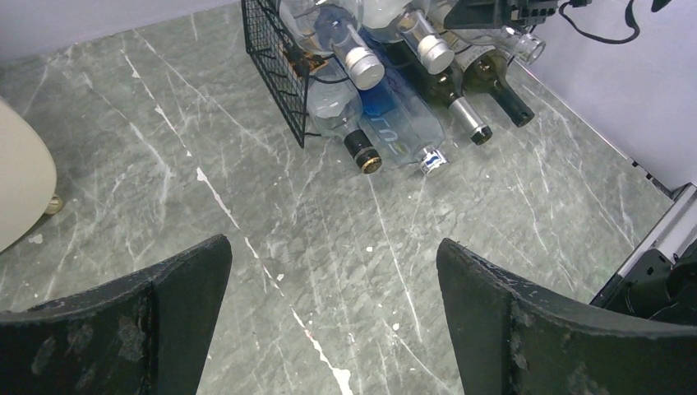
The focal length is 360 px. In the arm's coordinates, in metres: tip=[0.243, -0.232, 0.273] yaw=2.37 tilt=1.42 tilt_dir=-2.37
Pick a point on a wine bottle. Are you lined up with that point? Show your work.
Wine bottle: at (320, 20)
Where the gripper would land if it went straight down: (294, 339)
Offset right in the picture ≈ -0.007 m, after correcting for the viewing angle (in raw pixels, the point is right of the landing spot)
Offset up in the picture ≈ 0.287 m
Picture right, in the arm's axes = (cos(yaw), sin(yaw)) = (cos(2.37), sin(2.37)) = (-0.717, 0.697)
Picture up, in the arm's axes = (-sin(yaw), cos(yaw)) = (-0.697, -0.717)
Move = offset right · picture right + offset up · picture up = -0.007 · (-0.717, 0.697) + 0.287 · (-0.697, -0.717) = (-0.195, -0.211) m
New position = tip + move = (0.243, -0.232) + (-0.195, -0.211) = (0.048, -0.443) m
Length of the move = √((-0.195)² + (-0.211)²) = 0.287 m
Lined up (within 0.02 m)? 0.287 ≥ 0.02, so no
